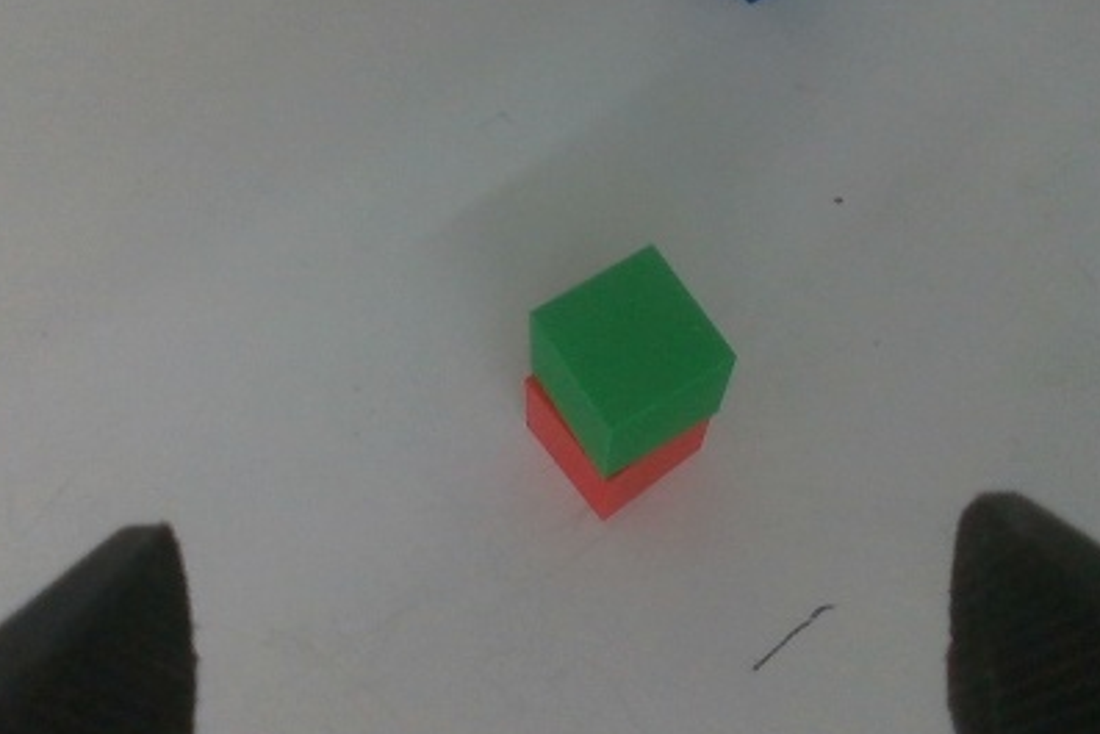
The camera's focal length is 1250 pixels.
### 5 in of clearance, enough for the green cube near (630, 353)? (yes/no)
Yes.

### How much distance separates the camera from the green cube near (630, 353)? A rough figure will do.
16 in.

